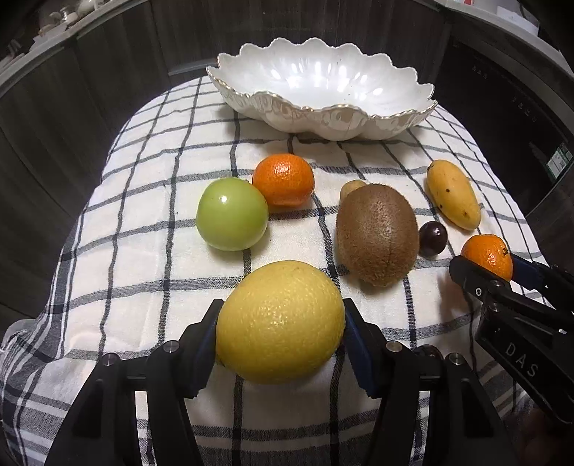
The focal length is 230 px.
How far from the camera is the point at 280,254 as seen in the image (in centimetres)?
15.8

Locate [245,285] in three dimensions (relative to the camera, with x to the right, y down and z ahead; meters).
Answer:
(-0.016, 0.021, 0.086)

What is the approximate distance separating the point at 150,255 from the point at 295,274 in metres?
0.13

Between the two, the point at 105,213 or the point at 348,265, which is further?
the point at 105,213

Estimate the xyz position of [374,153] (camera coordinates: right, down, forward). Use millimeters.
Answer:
(96, -88, 224)

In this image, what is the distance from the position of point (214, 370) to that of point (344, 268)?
10.9 cm

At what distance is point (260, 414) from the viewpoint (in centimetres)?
10.0

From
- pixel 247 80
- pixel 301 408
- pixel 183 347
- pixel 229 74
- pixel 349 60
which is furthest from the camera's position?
pixel 349 60

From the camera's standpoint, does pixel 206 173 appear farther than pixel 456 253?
Yes

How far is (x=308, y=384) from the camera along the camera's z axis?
0.365 ft

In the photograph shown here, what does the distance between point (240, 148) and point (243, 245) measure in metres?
0.13

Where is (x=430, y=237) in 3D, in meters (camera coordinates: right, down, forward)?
(0.108, 0.002, 0.146)

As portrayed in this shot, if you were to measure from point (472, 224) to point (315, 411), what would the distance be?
20.2 centimetres

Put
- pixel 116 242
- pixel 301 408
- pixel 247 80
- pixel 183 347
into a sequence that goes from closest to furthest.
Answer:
pixel 183 347, pixel 301 408, pixel 116 242, pixel 247 80

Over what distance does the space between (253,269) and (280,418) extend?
0.10 metres

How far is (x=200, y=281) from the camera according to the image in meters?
0.14

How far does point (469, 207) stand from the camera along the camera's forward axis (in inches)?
6.14

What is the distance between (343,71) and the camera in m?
0.31

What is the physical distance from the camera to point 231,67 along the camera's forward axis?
0.809 ft

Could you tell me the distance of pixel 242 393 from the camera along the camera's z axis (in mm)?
107

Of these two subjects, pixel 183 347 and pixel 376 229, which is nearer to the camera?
pixel 183 347

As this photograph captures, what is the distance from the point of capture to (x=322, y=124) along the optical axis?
0.18 meters

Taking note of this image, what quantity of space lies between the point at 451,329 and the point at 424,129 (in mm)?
278
